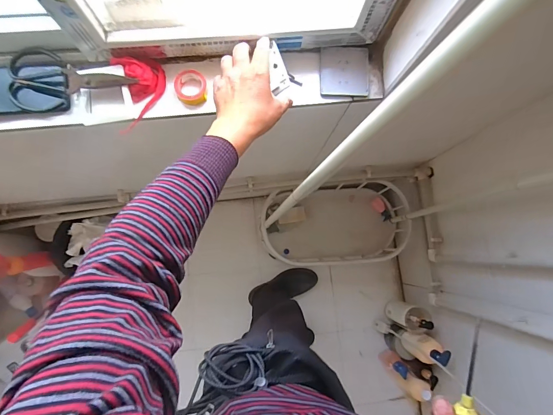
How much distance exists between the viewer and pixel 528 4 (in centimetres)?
69.5

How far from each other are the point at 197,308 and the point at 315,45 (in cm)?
120.2

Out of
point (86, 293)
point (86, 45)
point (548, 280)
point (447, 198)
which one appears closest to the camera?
point (86, 293)

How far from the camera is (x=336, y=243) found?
1514mm

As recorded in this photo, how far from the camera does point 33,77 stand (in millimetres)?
564

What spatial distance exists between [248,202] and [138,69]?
991 millimetres

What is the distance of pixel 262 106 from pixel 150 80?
8.62 inches

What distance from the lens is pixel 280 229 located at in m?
1.436

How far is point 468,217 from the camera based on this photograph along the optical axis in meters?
0.958

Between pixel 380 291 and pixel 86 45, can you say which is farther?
pixel 380 291

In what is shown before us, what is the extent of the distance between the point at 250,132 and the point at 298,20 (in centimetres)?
23.0

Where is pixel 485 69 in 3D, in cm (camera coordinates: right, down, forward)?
(50.1, -33.1, 80.2)

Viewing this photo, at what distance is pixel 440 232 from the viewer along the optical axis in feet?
3.744

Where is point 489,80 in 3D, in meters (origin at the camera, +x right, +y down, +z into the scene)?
(0.510, -0.304, 0.802)

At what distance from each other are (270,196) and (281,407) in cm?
84.5

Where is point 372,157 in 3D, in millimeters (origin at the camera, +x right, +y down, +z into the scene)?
(316, -164, 1102)

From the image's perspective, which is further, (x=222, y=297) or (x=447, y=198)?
(x=222, y=297)

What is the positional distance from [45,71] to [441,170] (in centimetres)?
106.9

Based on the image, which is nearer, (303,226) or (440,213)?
(440,213)

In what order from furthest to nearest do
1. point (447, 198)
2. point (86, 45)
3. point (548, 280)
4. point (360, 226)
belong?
point (360, 226) → point (447, 198) → point (548, 280) → point (86, 45)

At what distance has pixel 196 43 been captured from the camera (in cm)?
55.4

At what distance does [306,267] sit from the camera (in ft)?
4.704

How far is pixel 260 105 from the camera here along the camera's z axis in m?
0.476
